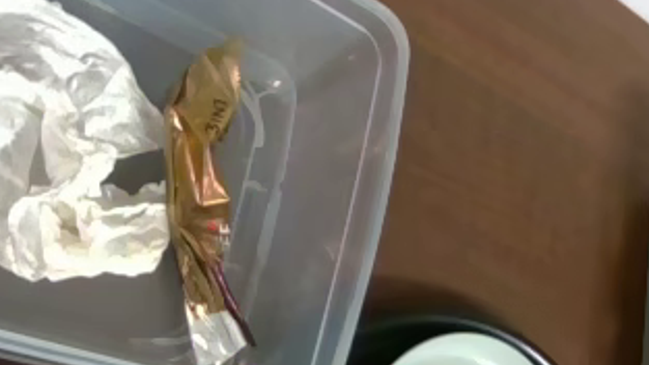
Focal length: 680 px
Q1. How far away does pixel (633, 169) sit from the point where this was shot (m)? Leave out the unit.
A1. 0.572

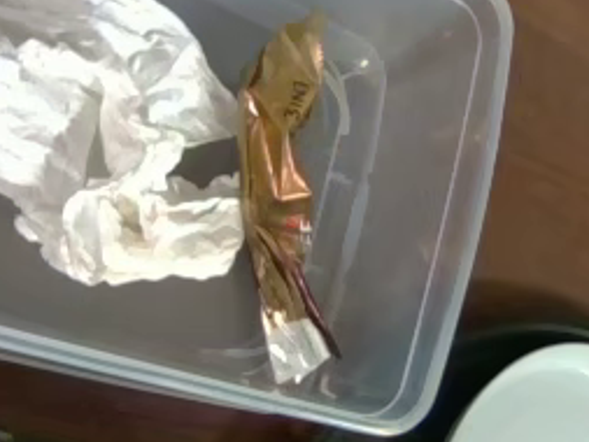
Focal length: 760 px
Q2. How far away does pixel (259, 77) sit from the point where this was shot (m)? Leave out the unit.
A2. 0.337

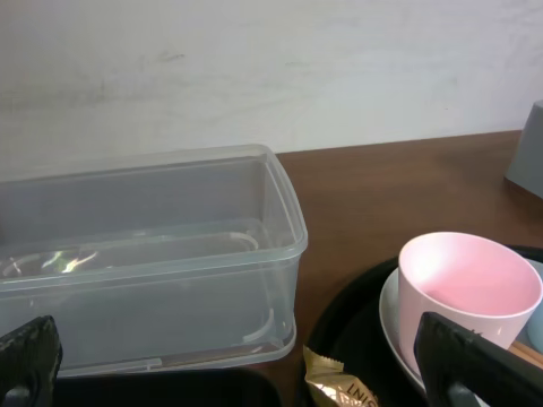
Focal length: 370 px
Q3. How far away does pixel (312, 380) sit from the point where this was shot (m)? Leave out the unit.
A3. 0.240

